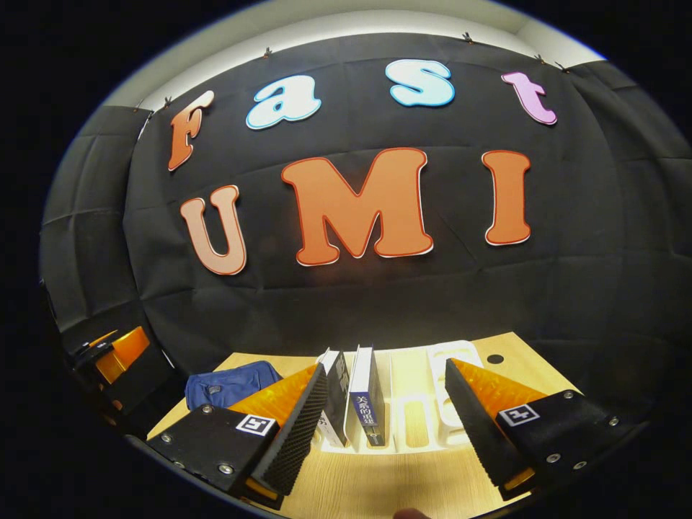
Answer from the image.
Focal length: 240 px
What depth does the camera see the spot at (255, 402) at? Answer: 3.6 inches
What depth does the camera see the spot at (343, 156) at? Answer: 19.6 inches
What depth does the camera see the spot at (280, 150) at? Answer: 20.1 inches
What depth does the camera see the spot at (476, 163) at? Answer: 18.3 inches
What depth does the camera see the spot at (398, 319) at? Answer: 25.6 inches
